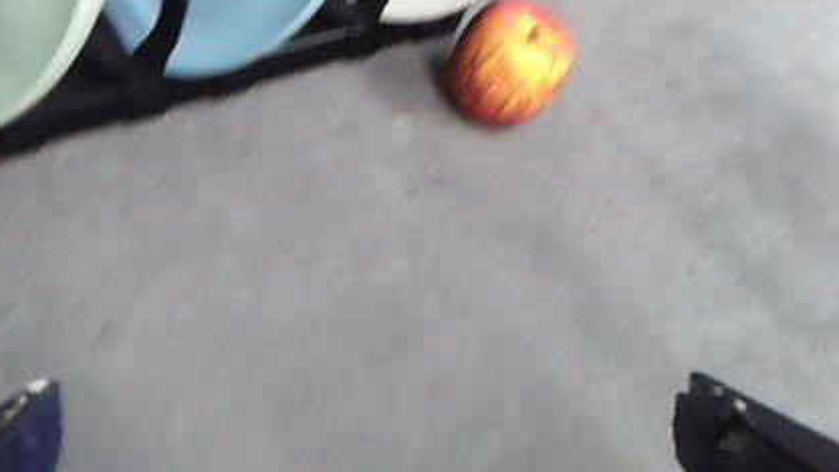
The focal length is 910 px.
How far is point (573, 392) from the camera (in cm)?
46.1
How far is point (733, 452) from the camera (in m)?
0.116
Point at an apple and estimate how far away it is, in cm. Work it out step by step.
Pixel: (513, 55)
Edges: (471, 115), (548, 8)
Span in pixels = sqrt((548 - 471)^2 + (115 - 8)^2) = 132 px
Actual span ≈ 7.8 cm
Depth = focal length * actual span / span in pixels = 910 * 7.8 / 132 = 53.8 cm
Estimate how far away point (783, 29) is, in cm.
79.2
